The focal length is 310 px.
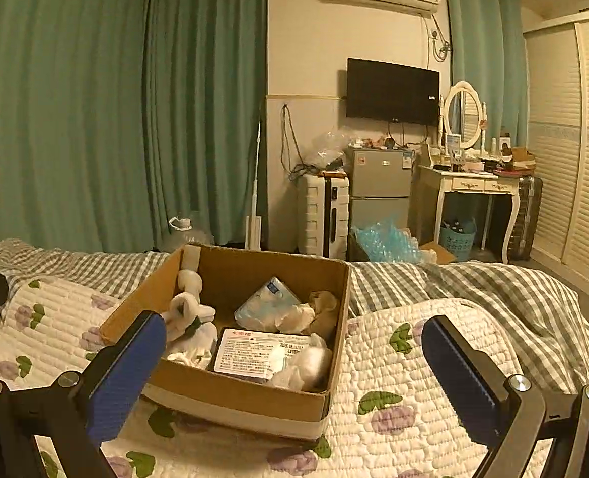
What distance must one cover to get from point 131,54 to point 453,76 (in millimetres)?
2396

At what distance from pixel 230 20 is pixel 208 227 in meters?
1.60

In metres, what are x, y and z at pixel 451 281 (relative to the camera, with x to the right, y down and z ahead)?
(0.259, 0.072, 0.465)

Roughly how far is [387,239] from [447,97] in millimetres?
1323

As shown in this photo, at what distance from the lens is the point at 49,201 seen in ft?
3.40

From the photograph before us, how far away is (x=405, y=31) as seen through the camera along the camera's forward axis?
6.135 ft

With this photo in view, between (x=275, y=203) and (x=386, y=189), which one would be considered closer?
(x=386, y=189)

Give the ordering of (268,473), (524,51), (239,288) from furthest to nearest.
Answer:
(524,51), (239,288), (268,473)

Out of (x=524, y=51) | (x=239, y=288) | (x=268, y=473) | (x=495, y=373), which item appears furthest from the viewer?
(x=524, y=51)

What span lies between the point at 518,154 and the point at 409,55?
3.710 feet

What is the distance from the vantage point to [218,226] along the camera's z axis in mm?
2333

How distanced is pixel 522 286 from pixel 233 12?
240.3cm

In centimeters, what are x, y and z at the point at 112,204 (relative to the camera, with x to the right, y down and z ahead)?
(-109.1, -19.9, 162.6)

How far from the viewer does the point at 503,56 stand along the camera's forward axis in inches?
72.05

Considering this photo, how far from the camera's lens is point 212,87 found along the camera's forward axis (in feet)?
6.52

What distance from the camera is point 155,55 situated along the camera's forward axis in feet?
6.00

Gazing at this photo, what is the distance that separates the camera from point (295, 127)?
2.09m

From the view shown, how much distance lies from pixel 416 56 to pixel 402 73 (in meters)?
0.25

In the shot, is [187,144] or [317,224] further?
[187,144]

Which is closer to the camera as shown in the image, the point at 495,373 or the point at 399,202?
the point at 495,373

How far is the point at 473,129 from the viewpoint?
2.06m

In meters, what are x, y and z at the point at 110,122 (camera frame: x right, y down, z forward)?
(-1.093, -0.680, 1.511)

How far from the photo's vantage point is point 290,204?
7.440ft
